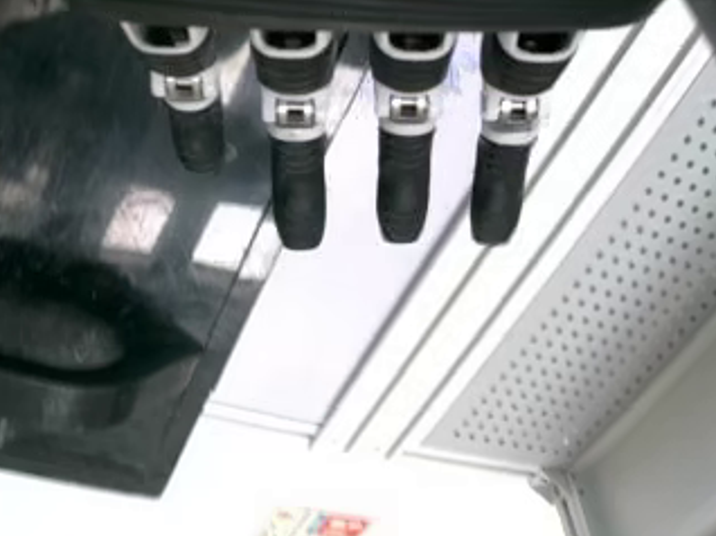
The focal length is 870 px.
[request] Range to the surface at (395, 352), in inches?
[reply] ~32.7 in.
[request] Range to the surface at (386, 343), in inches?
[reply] ~32.3 in.
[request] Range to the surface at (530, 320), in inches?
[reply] ~32.2 in.
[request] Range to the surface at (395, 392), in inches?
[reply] ~34.2 in.
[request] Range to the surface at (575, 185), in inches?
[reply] ~28.3 in.
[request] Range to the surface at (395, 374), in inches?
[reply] ~33.5 in.
